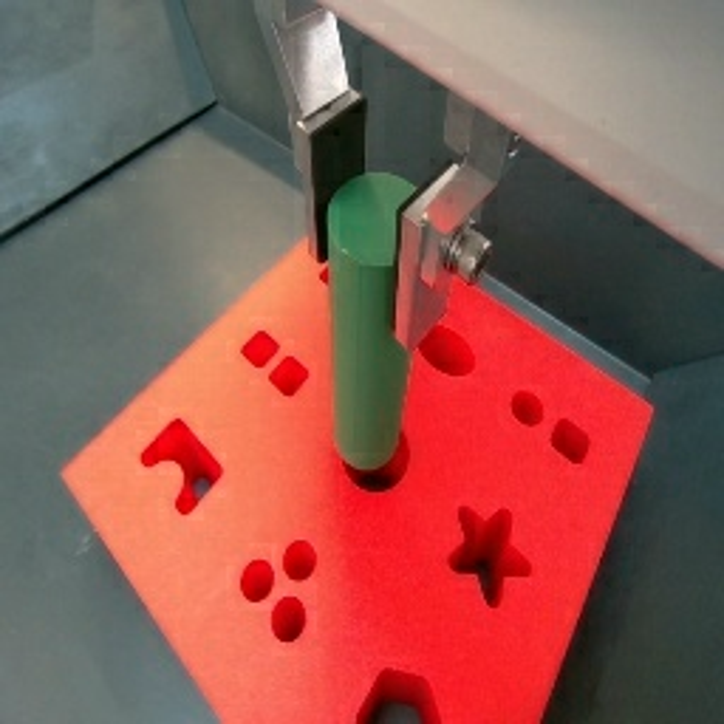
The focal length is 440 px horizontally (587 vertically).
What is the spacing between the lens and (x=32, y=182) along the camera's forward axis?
16.25 inches

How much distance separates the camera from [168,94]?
0.485m

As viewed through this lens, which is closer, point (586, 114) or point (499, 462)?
point (586, 114)

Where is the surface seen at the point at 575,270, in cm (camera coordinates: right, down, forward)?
(16.0, -5.0, 31.7)

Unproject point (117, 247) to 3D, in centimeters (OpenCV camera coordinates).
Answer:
(-21.3, -7.7, 39.5)

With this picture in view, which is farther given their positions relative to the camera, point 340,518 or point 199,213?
point 199,213

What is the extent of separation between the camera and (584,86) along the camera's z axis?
0.064m

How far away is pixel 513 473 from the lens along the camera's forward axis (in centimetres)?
22.5

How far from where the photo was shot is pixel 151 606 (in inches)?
7.67

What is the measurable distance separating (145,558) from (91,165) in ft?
1.183

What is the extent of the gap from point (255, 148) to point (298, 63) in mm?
375

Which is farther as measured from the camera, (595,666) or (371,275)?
(595,666)

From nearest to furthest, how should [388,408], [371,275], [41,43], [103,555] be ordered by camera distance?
[371,275] < [388,408] < [103,555] < [41,43]

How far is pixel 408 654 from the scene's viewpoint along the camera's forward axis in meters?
0.185

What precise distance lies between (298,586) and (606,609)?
152 mm

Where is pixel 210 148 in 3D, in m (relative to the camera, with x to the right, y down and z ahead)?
(-0.154, -0.172, 0.472)

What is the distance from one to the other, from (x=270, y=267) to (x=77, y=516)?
0.198 metres

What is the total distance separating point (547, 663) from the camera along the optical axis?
0.600 feet

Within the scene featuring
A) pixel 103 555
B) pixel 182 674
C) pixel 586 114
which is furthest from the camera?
pixel 103 555

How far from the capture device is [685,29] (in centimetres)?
5.6

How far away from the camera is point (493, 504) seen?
21.7 centimetres

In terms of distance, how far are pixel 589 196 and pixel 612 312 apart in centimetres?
6.6

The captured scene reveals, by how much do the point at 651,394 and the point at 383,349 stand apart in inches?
9.50
